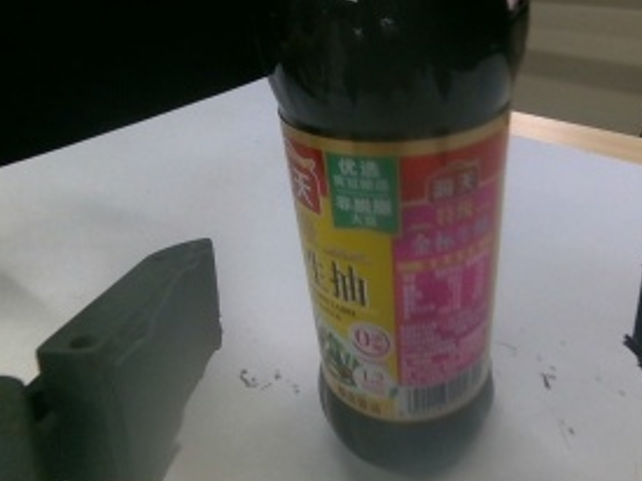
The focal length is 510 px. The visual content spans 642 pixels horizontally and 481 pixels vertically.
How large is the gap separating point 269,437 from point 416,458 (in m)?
0.06

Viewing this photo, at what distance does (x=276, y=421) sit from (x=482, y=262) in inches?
4.69

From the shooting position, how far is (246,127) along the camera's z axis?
19.57 inches

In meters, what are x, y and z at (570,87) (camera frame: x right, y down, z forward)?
(0.708, -0.435, 1.357)

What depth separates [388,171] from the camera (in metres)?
0.11

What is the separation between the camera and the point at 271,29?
0.11 m

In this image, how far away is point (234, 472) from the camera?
195mm

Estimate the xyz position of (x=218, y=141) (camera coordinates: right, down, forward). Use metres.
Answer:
(-0.092, -0.091, 0.474)

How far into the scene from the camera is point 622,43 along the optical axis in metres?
1.22

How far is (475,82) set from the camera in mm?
104

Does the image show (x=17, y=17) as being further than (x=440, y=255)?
Yes

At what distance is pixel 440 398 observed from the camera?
157 millimetres

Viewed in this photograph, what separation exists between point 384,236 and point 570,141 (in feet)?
1.27

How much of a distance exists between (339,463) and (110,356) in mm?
153

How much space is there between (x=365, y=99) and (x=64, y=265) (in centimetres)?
28.3

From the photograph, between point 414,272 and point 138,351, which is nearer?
point 138,351

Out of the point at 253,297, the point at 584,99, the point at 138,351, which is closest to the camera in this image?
the point at 138,351

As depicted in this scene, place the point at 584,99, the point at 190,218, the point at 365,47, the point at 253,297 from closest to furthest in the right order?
the point at 365,47 < the point at 253,297 < the point at 190,218 < the point at 584,99

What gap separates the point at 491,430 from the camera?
0.19m

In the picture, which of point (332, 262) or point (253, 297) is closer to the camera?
point (332, 262)

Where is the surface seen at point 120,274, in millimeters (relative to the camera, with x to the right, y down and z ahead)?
(-117, 20, 315)

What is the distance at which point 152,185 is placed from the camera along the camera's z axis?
0.41 meters

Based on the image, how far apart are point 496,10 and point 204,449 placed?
0.609 ft
